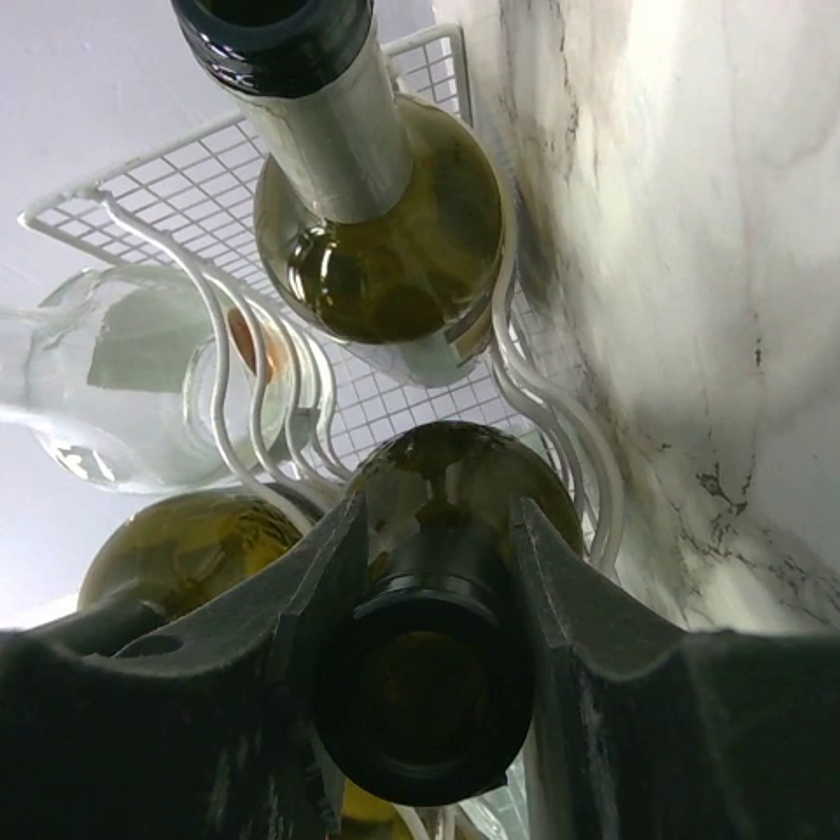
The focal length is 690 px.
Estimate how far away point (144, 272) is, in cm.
24.8
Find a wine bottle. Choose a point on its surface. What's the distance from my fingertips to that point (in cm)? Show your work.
Where the fingertips would meet: pixel (442, 515), depth ≈ 14.9 cm
Wine bottle: pixel (380, 223), depth ≈ 16.8 cm
Forward = object depth − fingertip depth = 16.8 − 14.9 = 1.9 cm
Right of the fingertips ≈ -1.6 cm
Down from the fingertips ≈ -6.9 cm
Distance = √(forward² + right² + down²) = √(1.9² + (-1.6)² + (-6.9)²) = 7.3 cm
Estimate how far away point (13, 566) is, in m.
0.74
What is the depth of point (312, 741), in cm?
8.9
